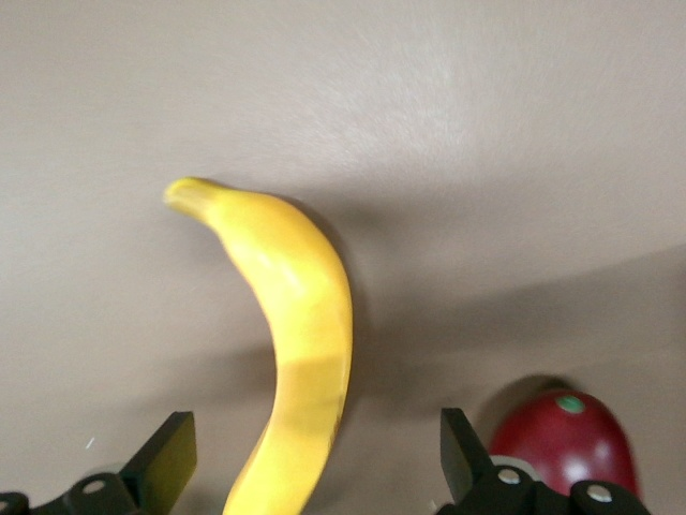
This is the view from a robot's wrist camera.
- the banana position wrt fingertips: Left 1.2 cm, up 6.2 cm, forward 0.5 cm
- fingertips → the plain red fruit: 10.1 cm
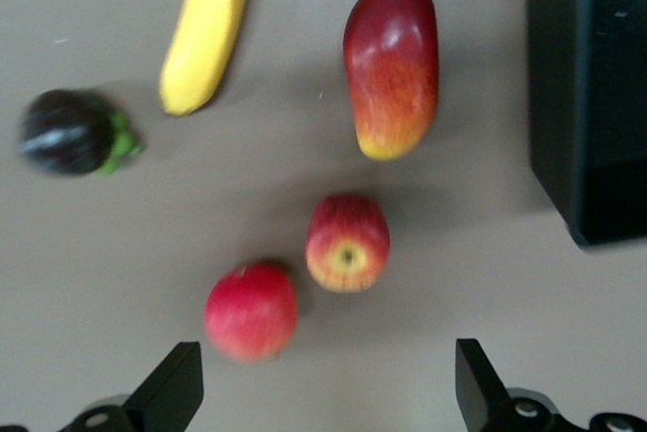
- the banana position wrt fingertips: Left 8.8 cm, up 15.0 cm, forward 12.5 cm
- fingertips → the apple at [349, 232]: 15.4 cm
